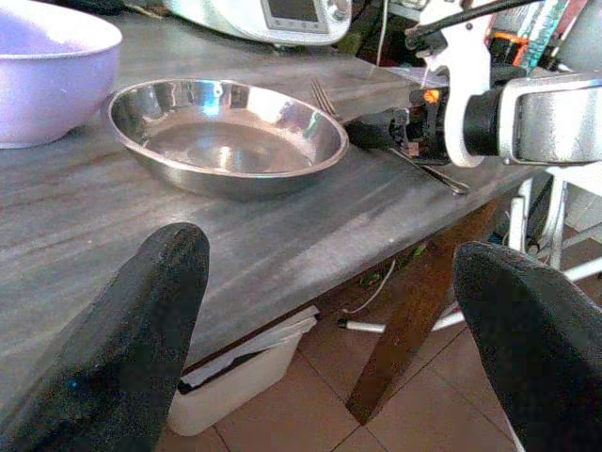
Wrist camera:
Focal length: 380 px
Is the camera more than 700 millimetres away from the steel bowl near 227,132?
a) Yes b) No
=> b)
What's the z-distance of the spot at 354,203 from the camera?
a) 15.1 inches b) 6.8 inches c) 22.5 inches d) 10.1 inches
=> d)
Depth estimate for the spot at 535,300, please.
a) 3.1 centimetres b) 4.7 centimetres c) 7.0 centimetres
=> c)
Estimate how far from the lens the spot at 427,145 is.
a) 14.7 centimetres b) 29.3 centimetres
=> b)
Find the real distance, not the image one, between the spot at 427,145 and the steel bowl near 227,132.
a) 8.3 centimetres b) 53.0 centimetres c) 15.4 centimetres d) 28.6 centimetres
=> c)
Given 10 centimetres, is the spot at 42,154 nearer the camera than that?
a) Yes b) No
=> b)
